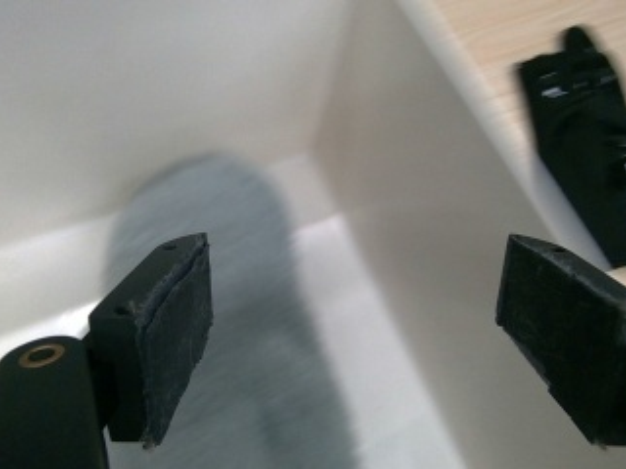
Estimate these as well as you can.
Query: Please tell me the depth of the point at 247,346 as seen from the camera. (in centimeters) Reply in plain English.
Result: The range from the camera to the point at 247,346 is 22.8 centimetres.
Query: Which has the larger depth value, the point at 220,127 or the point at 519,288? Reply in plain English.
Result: From the camera's viewpoint, the farther of the point at 220,127 and the point at 519,288 is the point at 220,127.
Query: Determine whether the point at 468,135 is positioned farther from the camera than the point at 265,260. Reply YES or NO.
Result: NO
